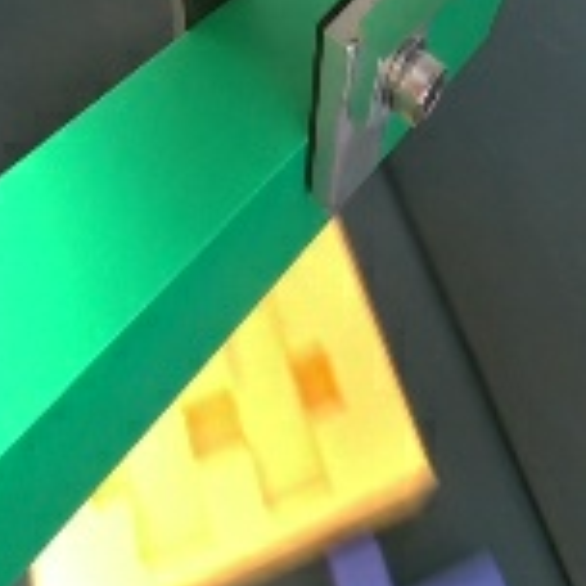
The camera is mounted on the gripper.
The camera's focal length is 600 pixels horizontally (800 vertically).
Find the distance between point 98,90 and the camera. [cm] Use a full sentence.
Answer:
In camera coordinates, point 98,90 has a depth of 47.9 centimeters.
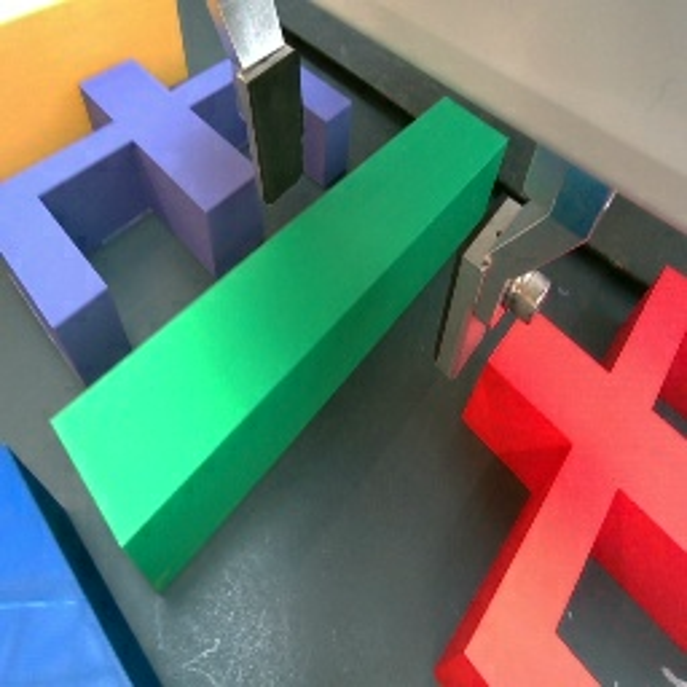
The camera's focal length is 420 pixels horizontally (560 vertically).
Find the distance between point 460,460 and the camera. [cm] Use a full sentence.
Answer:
In camera coordinates, point 460,460 has a depth of 16.0 centimeters.
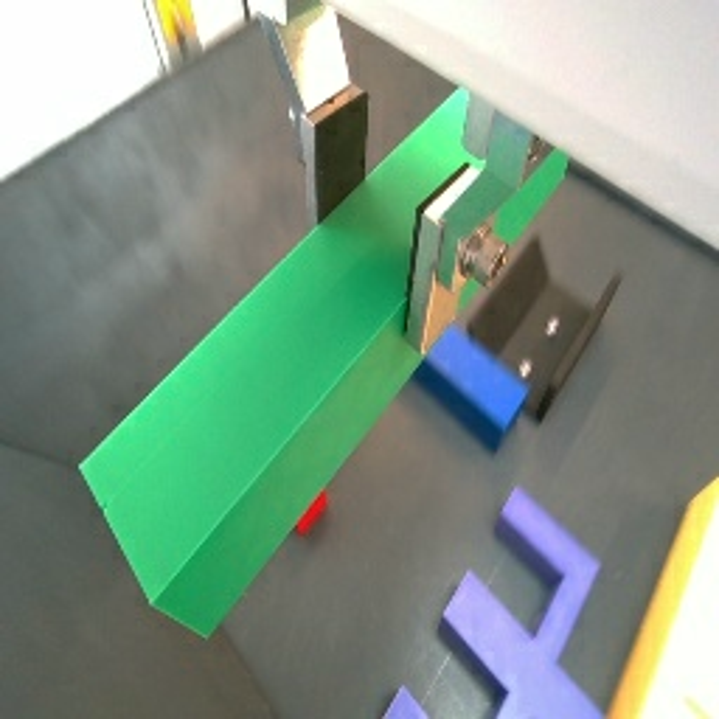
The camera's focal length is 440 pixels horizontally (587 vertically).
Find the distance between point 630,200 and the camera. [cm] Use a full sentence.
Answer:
In camera coordinates, point 630,200 has a depth of 51.1 centimeters.
